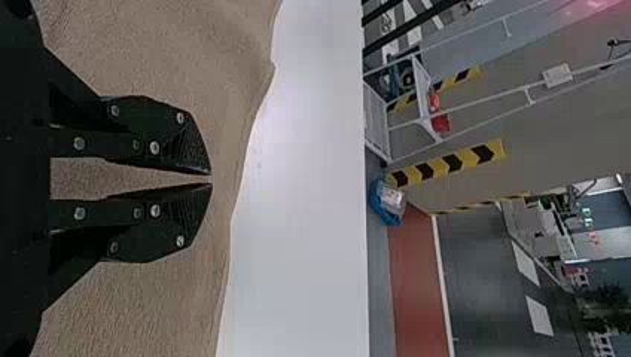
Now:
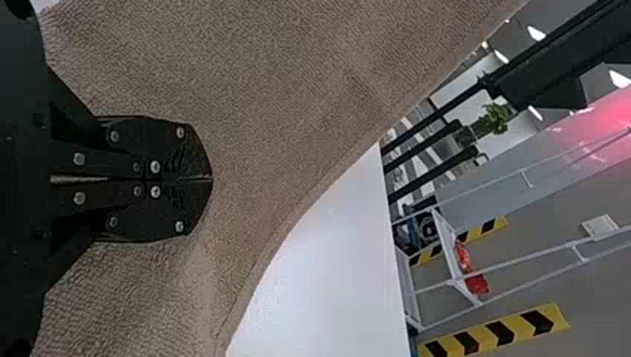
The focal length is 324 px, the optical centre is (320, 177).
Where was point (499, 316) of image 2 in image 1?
[454, 149]
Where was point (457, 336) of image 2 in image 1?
[418, 166]
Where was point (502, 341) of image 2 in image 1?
[452, 169]
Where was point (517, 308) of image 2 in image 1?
[469, 143]
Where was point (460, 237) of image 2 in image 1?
[435, 85]
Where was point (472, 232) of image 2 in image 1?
[446, 82]
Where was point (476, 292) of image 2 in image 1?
[439, 130]
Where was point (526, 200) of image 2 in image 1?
[501, 49]
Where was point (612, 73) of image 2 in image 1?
out of view
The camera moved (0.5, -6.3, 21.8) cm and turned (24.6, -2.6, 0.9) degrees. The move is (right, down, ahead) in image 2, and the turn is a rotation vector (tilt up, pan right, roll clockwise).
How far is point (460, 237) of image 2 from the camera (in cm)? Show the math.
Match in image 1: (435, 85)
Lens distortion: small
Without the rotation = (435, 85) rotated by (-24.6, 2.6, -0.9) degrees = (448, 225)
Disparity in x = 448 - 460 = -12 px
Pixels from centre = 448 - 320 = 128 px
Depth = (focal length × move right - pixels from centre × move ahead) / disparity = (324 × 0.5 - 128 × 21.8) / (-12) = (162 - 2790.4) / (-12) = -2628.4 / (-12) = 219.0 cm
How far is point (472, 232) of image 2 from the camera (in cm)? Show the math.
Match in image 1: (446, 82)
Lens distortion: small
Without the rotation = (446, 82) rotated by (-24.6, 2.6, -0.9) degrees = (459, 222)
Disparity in x = 459 - 472 = -13 px
Pixels from centre = 459 - 320 = 139 px
Depth = (focal length × move right - pixels from centre × move ahead) / disparity = (324 × 0.5 - 139 × 21.8) / (-13) = (162 - 3030.2) / (-13) = -2868.2 / (-13) = 220.6 cm
